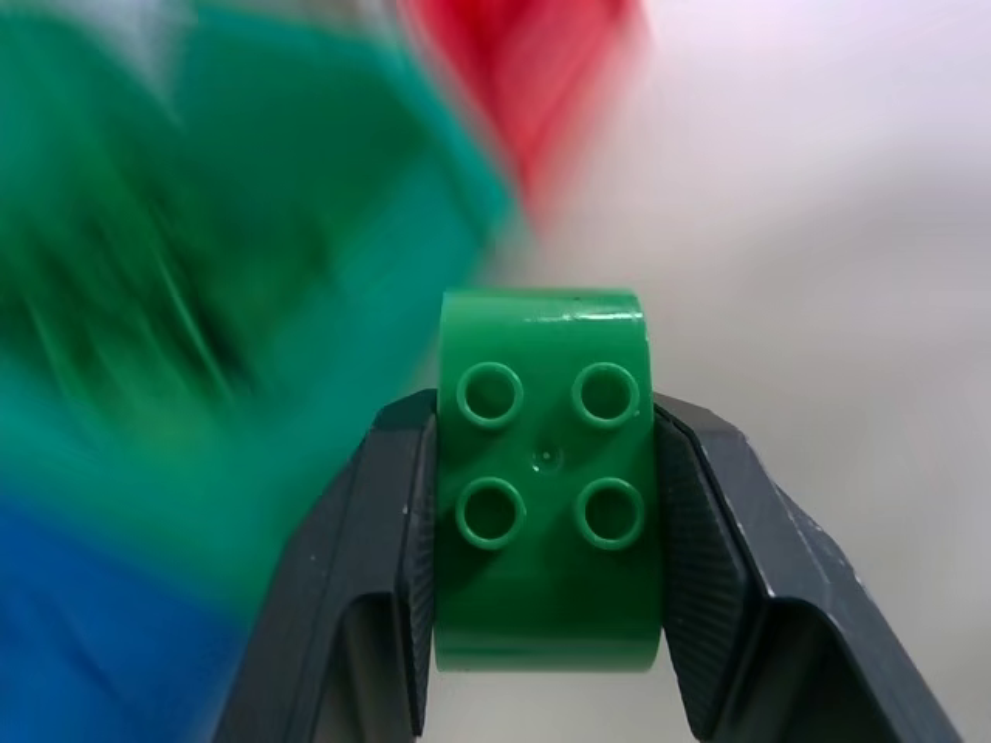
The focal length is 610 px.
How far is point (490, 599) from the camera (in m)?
0.078
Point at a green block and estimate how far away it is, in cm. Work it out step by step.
Position in the image: (548, 514)
Edges: (548, 291), (548, 669)
Span in pixels = 669 − 291 = 378 px
Real span ≈ 5.2 cm
Depth = focal length × real span ÷ span in pixels = 610 × 5.2 ÷ 378 = 8.4 cm
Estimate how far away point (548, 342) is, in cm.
8.6
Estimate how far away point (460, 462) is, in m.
0.082
